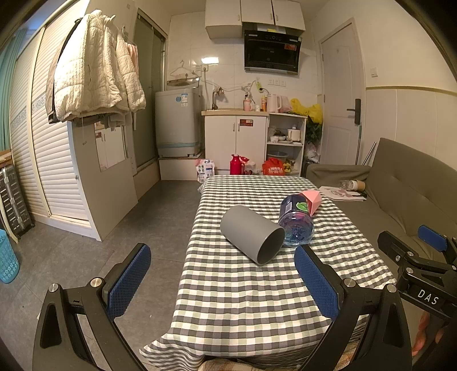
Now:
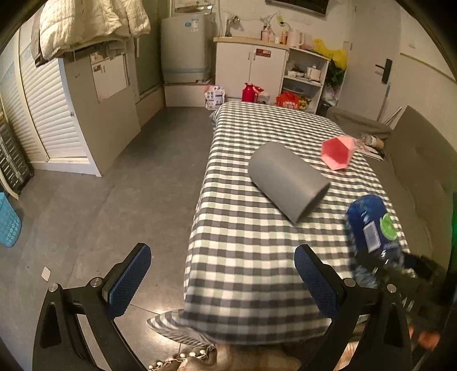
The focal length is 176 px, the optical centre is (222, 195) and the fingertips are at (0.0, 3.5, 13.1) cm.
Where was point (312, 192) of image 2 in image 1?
[263, 238]
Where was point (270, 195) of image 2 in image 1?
[238, 246]
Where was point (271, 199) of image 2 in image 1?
[240, 249]
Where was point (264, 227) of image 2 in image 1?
[234, 269]
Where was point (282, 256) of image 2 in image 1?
[248, 287]
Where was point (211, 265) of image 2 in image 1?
[192, 295]
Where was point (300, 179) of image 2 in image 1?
[257, 229]
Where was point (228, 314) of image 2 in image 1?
[204, 330]
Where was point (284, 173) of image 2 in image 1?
[244, 227]
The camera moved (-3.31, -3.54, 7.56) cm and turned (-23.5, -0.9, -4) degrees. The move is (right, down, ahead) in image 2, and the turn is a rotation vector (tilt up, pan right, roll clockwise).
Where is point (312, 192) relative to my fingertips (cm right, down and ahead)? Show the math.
Same point in image 1: (263, 238)
Lens distortion: too large to triangulate
Depth ≈ 17.2 cm
Right of the camera ≈ 9.7 cm
Down from the camera ≈ -0.3 cm
From the fingertips = (right, down, depth) − fingertips = (9.7, -0.3, 17.2) − (0.0, 3.5, 13.1) = (9.7, -3.8, 4.1) cm
Would closing now pinch that exact spot? no
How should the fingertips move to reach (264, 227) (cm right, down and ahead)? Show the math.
Same point in image 1: (234, 269)
Lens distortion: too large to triangulate
Depth ≈ 21.4 cm
Right of the camera ≈ 5.3 cm
Down from the camera ≈ 4.0 cm
From the fingertips = (right, down, depth) − fingertips = (5.3, 4.0, 21.4) − (0.0, 3.5, 13.1) = (5.3, 0.5, 8.3) cm
Would closing now pinch that exact spot? no
